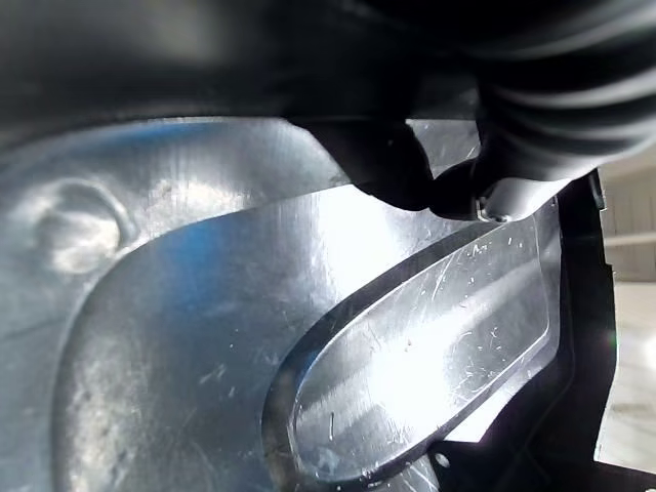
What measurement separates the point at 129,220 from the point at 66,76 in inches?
1.09

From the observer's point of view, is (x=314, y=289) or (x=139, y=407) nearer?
(x=139, y=407)

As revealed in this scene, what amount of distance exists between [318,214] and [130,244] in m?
0.05

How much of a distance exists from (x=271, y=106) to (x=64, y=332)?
6.7cm

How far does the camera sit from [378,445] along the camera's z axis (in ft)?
0.34

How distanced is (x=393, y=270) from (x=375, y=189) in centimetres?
2.9

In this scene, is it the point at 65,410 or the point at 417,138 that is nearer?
the point at 65,410

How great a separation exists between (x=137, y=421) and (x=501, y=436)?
4.92 inches

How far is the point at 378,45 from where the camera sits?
0.203 feet

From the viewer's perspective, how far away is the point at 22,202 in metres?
0.06

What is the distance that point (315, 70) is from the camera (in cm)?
6.7

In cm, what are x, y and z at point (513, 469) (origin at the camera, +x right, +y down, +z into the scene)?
(6.0, 7.4, 10.6)

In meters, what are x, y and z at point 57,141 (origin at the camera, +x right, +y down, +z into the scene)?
(-0.055, -0.022, 0.060)

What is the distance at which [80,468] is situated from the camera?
6.2 centimetres

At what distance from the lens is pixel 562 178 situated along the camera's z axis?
2.41 inches

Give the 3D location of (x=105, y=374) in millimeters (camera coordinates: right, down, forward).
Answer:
(-50, 26, 66)

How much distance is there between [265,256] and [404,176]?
2.09 inches

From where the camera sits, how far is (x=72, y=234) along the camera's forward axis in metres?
0.06

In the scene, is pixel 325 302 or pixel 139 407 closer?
pixel 139 407

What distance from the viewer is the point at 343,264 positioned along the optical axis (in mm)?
96

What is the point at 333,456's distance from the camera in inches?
3.71
